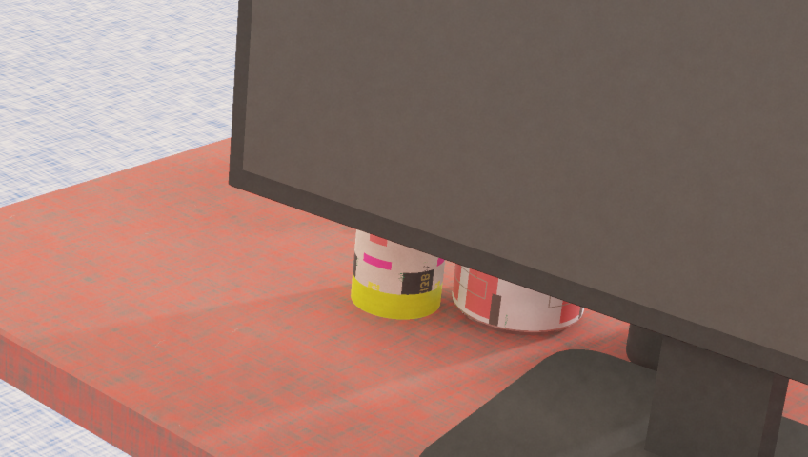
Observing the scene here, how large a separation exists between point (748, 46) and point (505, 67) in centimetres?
11.9

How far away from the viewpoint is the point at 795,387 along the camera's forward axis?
0.959 m

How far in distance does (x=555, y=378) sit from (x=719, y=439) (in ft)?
0.360

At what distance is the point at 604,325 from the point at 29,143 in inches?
95.75

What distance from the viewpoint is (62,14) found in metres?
3.993

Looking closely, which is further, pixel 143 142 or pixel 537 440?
pixel 143 142

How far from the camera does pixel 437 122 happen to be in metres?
0.860

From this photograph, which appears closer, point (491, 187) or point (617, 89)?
point (617, 89)

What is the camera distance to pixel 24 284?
0.988 meters

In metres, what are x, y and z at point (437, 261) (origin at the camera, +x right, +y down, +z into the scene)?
(0.018, 0.018, 0.987)

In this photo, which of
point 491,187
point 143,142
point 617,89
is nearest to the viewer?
point 617,89

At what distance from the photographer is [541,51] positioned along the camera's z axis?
32.21 inches

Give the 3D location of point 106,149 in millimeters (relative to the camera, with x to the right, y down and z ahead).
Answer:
(-542, -143, 3301)

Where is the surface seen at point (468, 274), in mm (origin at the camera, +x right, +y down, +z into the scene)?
(35, 25, 986)

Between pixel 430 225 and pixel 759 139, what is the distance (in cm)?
17.9

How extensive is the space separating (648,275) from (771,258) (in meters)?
0.061

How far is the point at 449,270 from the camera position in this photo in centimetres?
105.3

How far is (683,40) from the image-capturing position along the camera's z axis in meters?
0.779

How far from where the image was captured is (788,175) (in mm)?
772

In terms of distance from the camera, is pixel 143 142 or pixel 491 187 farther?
pixel 143 142

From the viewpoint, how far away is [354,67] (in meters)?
0.877

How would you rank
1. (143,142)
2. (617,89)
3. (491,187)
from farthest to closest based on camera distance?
(143,142), (491,187), (617,89)

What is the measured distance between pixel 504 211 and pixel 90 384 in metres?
0.224
